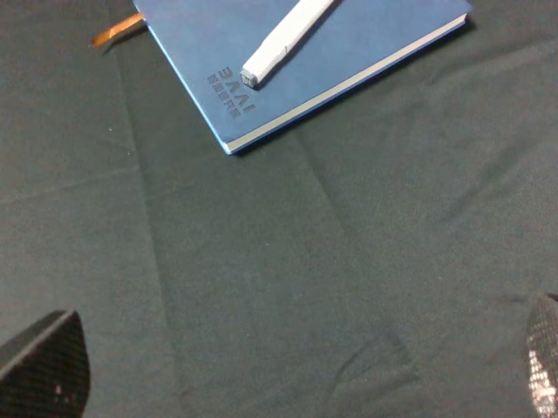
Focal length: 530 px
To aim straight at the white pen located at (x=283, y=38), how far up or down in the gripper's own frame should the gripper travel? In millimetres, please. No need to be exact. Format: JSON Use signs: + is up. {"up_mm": 42}
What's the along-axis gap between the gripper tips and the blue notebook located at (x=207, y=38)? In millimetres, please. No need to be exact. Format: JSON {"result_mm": 304}
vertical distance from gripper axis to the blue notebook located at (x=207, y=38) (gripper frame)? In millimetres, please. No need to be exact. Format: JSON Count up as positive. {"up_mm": 40}
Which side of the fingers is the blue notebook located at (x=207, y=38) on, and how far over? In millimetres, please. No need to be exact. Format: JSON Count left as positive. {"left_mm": 57}
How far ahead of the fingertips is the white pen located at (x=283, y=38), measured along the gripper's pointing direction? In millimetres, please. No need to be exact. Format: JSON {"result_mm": 287}
